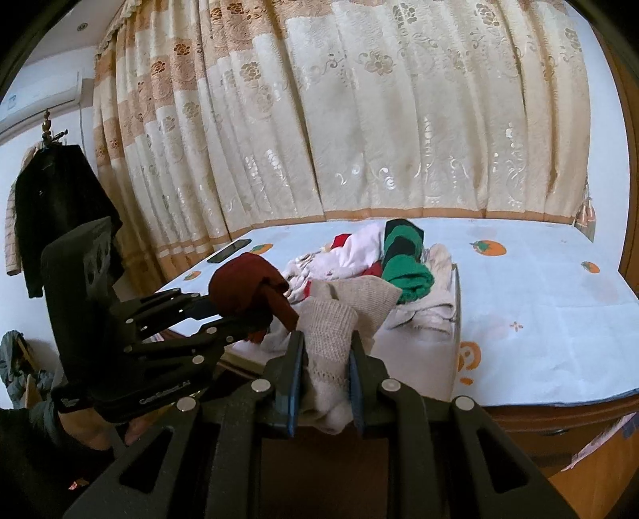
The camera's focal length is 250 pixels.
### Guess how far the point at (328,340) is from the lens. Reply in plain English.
The distance from the camera to the point at (328,340) is 10.5 cm.

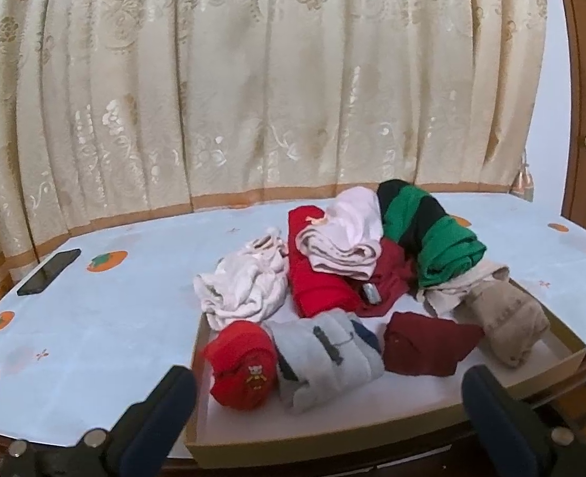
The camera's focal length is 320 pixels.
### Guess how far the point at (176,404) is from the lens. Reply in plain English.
The distance from the camera to the point at (176,404) is 8.8 cm.

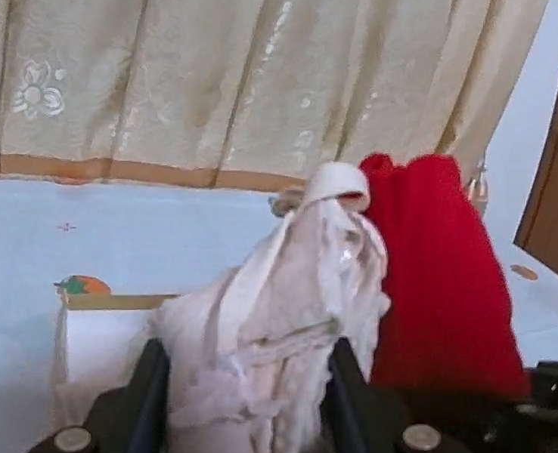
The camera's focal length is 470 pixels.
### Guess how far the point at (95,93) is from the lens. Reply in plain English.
The distance from the camera to the point at (95,93) is 56.1 cm.

